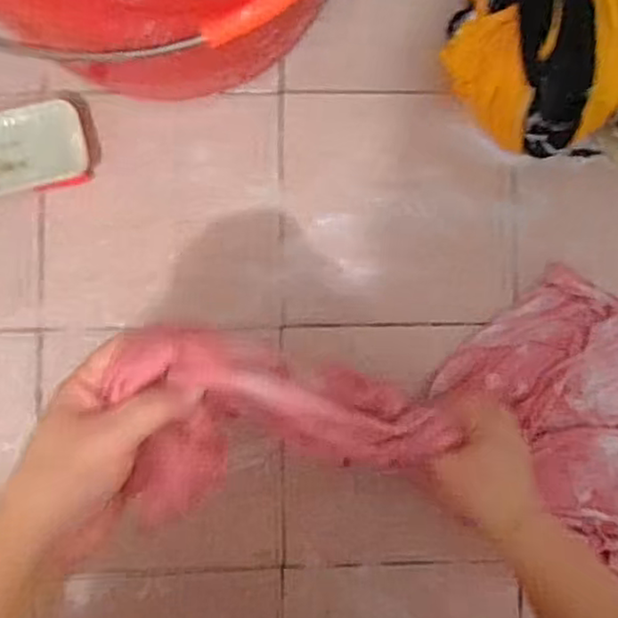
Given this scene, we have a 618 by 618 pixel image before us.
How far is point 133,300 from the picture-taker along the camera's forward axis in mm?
574

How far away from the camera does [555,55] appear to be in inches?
19.46

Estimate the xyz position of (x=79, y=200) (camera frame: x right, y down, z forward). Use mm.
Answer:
(-194, -91, 573)

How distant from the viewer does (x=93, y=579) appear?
0.560 metres

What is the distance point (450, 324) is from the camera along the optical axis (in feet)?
1.859

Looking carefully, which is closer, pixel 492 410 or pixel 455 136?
pixel 492 410

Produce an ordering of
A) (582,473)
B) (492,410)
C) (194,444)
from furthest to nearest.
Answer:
(582,473) → (492,410) → (194,444)

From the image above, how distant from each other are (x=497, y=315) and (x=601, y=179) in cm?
14.6

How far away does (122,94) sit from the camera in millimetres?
574

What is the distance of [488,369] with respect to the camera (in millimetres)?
551

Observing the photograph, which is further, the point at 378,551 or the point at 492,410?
the point at 378,551

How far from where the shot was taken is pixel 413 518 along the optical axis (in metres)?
0.543

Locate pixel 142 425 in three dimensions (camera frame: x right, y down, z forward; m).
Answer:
(-0.085, 0.060, 0.347)

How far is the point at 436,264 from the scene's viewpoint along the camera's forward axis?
0.568 m

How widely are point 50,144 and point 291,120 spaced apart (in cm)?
19.8

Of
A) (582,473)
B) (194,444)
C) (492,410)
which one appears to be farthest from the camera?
(582,473)

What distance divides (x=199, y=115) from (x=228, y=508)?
1.102ft

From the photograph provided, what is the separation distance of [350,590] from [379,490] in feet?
0.292

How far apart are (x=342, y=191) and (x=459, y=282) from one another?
0.127 m

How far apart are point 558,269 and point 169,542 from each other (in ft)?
1.330

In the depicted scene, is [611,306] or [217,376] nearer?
[217,376]

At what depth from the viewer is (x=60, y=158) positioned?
1.818 ft

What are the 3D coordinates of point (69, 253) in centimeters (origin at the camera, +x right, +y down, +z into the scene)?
(-20.2, -4.7, 57.3)
